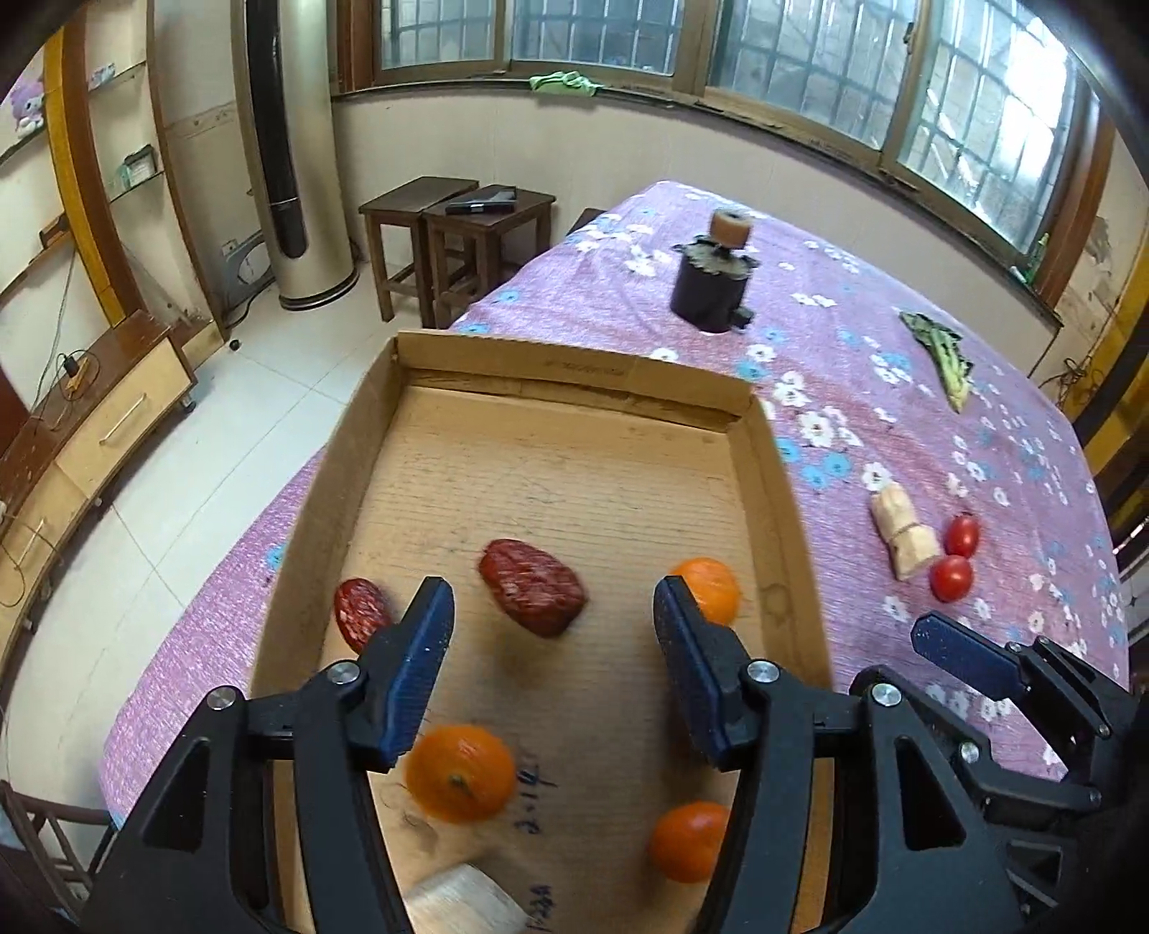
Quick check: width of the wrinkled red date near (532, 585)? Measure in centimeters. Digits only. -> 2.8
Estimate how far the cardboard tray near (624, 465) lies from the wrinkled red date near (532, 585) in the physical scene. Measure in centimeters. Digits only. -> 9.5
Of the two, the wrinkled red date near (532, 585) and the cardboard tray near (624, 465), which one is farther back? -> cardboard tray
What size is the wrinkled red date near (532, 585) along its longest edge? Measure in centimeters. Digits only. -> 4.1
